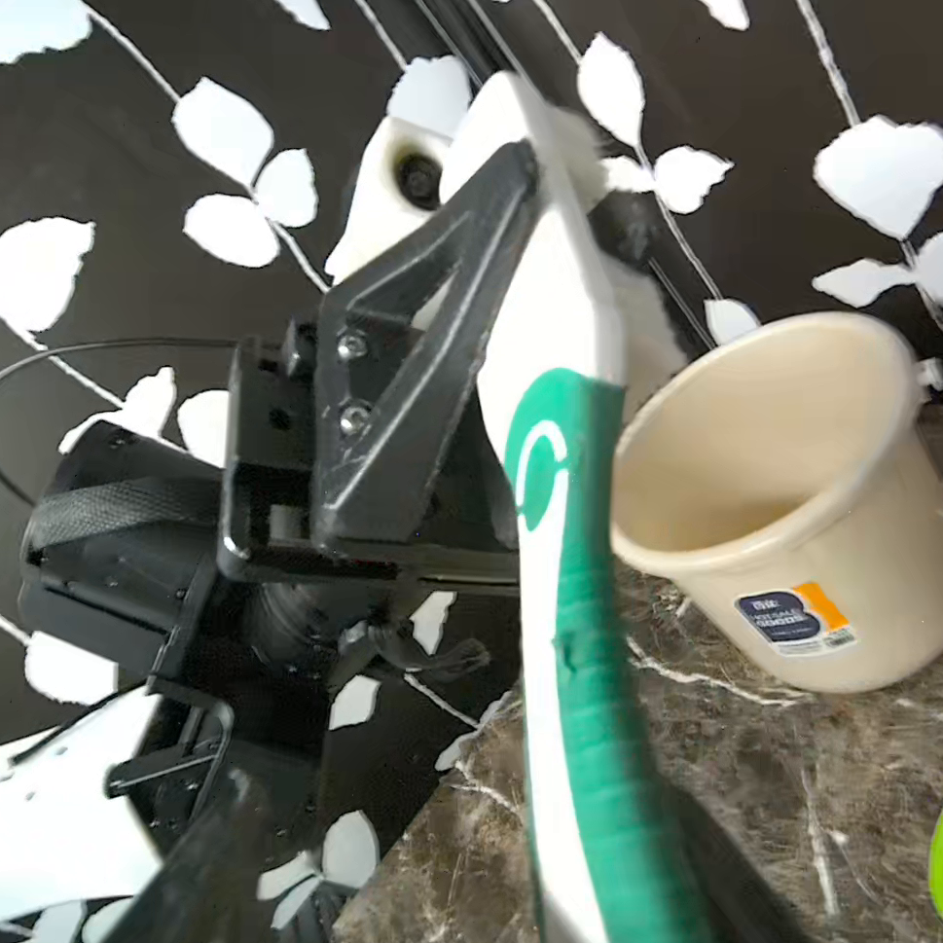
Operator: How far into the scene is the green handle at x=588, y=696, counting from the camera? A rough figure will do. Reply in plain English.
Robot: The green handle at x=588, y=696 is at a depth of 3 in.
Operator: Tell me whether the jaws would still fall short of the brush at x=578, y=545 once pushed 0.7 in along their axis. Reply YES or NO.
Robot: NO.
Operator: is the green handle at x=588, y=696 on the gripper's right side
Reply YES or NO.
Robot: YES.
Operator: Sighting down the gripper, is the brush at x=578, y=545 within 0.8 in of that line? Reply YES or NO.
Robot: NO.
Operator: The green handle at x=588, y=696 - up or down from the gripper axis in the wrist image? Reply in plain English.
Robot: Aiming the end effector at the green handle at x=588, y=696 requires, in the camera image, a move up.
